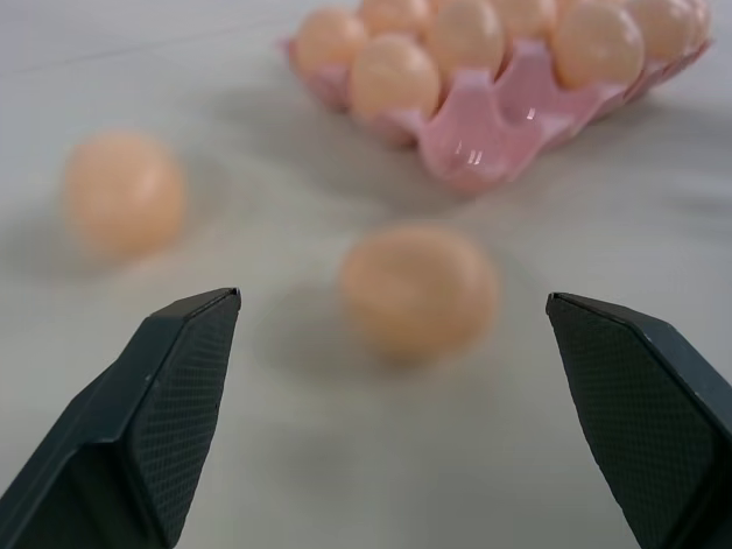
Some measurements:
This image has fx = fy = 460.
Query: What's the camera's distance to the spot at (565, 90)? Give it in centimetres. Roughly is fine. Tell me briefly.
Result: From the viewpoint of this photo, the spot at (565, 90) is 23 centimetres away.
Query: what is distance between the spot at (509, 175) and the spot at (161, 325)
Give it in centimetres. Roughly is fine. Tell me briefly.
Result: The Euclidean distance from the spot at (509, 175) to the spot at (161, 325) measures 17 centimetres.
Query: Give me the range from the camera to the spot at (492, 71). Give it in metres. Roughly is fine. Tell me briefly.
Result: The distance between the lens and the spot at (492, 71) is 0.22 metres.
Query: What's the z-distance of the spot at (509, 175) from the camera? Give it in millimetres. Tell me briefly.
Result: The distance between the lens and the spot at (509, 175) is 207 millimetres.
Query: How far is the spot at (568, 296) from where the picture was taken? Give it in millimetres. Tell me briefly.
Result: Seen from the camera, the spot at (568, 296) lies at a depth of 99 millimetres.
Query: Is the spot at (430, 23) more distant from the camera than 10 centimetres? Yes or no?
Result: Yes.
